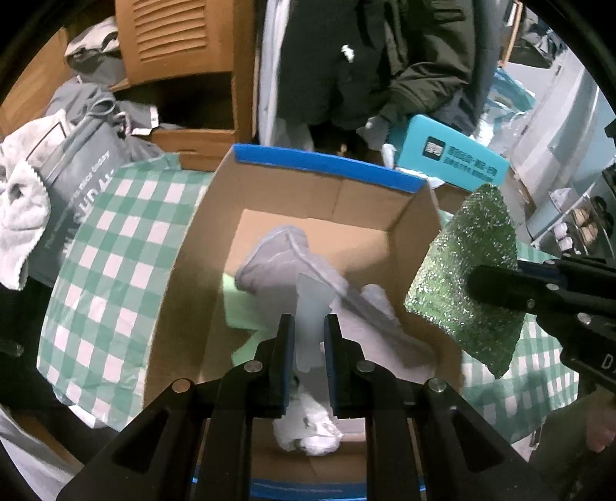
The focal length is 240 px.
Point column 201, row 388 is how far from the camera? Reply in plain English.
It's 6.8 centimeters away.

Looking at this photo, what's the depth of point column 455, row 127? Reply in plain English.
43.0 centimeters or so.

If you measured straight from point column 277, row 206 to point column 450, row 312 with a ruler, what would you get? Reply in plain English.
Roughly 25.5 centimeters in a straight line.

depth from camera for point column 408, row 138
Reply in plain English.
I'd say 43.5 centimeters.

How far does point column 335, row 213 lie from the point of view of this shot? Reply in plain English.
Approximately 30.9 centimeters.

At what distance from the camera does point column 450, row 312 appear? Reply in plain English.
Roughly 10.4 centimeters from the viewpoint.

Please give distance of point column 335, row 213 from point column 219, row 88. Reply in plain English.
It comes to 80.8 centimeters.

Estimate the camera's range to point column 219, row 88. Reply in plain English.
About 69.2 centimeters from the camera.

